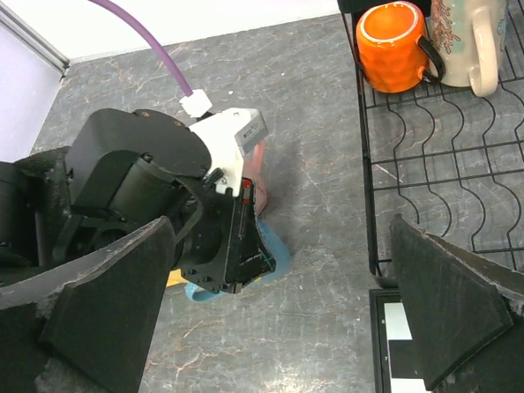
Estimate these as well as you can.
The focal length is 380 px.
Which vertical rule-of-thirds line is the tall cream mug at pixel x=469, y=5 nearer to: left or right?
Right.
Would turning the camera to the left make the orange mug at pixel x=397, y=51 drift toward the edge of the frame?
Yes.
